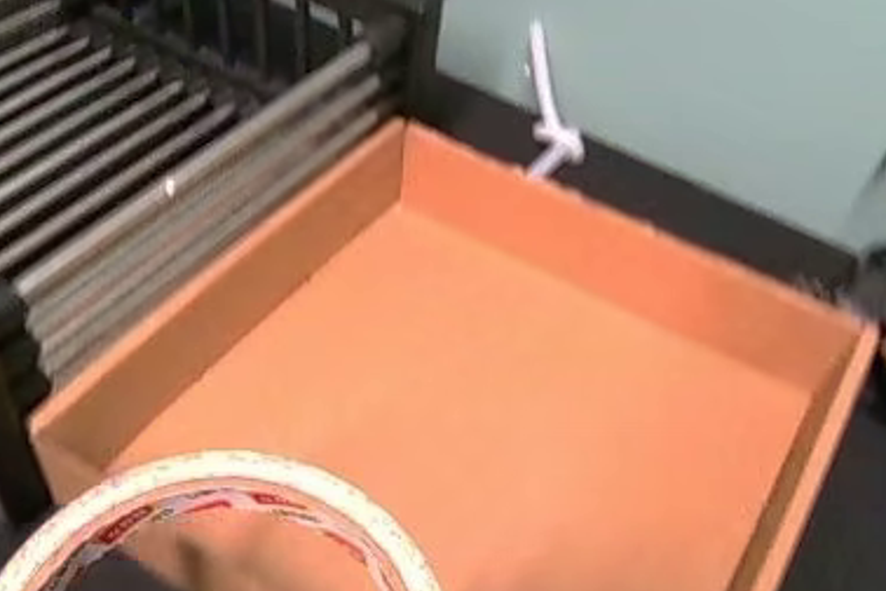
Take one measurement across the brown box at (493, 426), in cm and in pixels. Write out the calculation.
True span: about 20.0 cm
Edges: (190, 282), (783, 565)
Span in the image = sqrt((783 - 190)^2 + (565 - 282)^2) = 657 px
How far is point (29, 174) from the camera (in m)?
0.39
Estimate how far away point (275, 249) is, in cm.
33.5
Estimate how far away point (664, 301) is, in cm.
35.5
